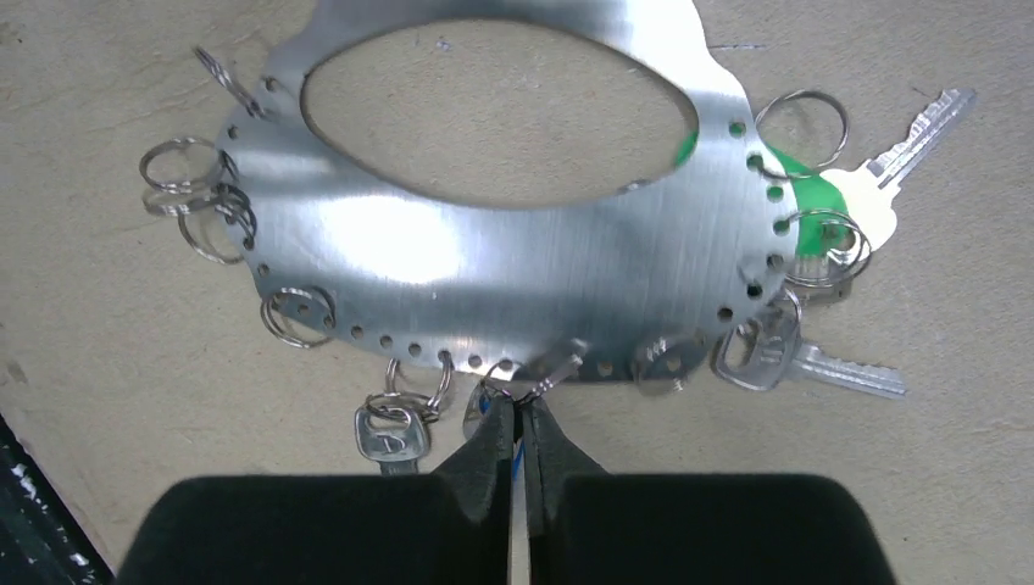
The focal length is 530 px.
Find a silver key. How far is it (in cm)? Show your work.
Position in the image: (393, 445)
Edge pixels: (356, 441), (429, 441)
Apparent size = 429 - 356 = 73 px
True size ≈ 2.5 cm
Distance from the camera = focal length · true size / apparent size = 530 · 2.5 / 73 = 18.2 cm
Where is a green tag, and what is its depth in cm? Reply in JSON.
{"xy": [816, 194], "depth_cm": 14.2}
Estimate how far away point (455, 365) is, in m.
0.165
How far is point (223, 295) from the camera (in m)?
0.175
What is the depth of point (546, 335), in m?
0.159
